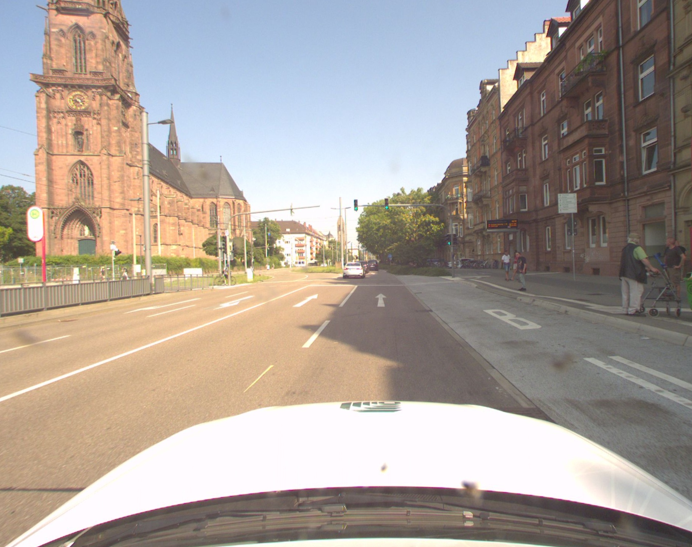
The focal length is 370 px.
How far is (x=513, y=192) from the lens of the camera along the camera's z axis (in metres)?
31.5

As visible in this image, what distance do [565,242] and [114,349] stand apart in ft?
89.9

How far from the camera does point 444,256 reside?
72.1 m

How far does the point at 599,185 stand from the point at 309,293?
16779mm

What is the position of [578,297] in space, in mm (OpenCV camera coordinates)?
(7301, 736, 11204)

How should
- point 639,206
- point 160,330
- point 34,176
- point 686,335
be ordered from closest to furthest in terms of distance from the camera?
point 686,335 < point 160,330 < point 639,206 < point 34,176

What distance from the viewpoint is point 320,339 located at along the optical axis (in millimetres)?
7410

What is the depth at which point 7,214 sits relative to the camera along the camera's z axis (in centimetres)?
7444

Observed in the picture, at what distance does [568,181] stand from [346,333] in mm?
21152

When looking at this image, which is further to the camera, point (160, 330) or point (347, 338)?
point (160, 330)

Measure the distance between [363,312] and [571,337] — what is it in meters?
5.85

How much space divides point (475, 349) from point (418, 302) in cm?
719

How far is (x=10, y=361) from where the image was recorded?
6.65 meters

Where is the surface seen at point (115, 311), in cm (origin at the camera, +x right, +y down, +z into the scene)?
(-869, 139, 1462)

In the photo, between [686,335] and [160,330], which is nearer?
[686,335]

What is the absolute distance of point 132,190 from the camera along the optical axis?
70.9 metres

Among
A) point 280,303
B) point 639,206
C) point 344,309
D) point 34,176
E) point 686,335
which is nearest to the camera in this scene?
point 686,335

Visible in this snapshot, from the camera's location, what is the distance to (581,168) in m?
20.5

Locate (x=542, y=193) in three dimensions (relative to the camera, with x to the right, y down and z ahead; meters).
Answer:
(15.79, -6.31, 28.63)

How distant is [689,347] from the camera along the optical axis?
17.3ft

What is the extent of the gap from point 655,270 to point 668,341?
203 cm

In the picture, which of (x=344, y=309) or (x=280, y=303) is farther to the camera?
(x=280, y=303)

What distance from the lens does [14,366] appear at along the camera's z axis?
625 cm
